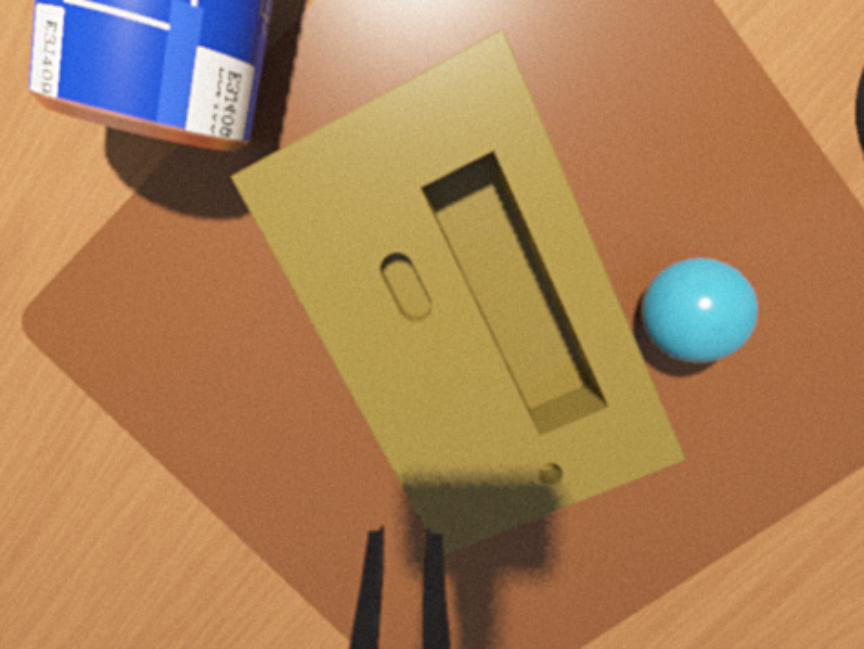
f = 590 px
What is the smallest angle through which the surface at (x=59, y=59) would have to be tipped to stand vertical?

71°

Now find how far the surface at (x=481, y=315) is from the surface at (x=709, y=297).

85 millimeters

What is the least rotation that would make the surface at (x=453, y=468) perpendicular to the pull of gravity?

0°

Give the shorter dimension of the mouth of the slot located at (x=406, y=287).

13 millimeters

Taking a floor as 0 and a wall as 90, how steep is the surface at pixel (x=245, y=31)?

73°

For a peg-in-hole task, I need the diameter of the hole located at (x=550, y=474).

10 millimeters

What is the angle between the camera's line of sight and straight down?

15°

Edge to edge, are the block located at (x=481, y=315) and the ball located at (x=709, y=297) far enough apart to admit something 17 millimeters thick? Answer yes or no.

no

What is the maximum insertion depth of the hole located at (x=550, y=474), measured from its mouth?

13 millimeters

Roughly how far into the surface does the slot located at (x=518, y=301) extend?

28 millimeters

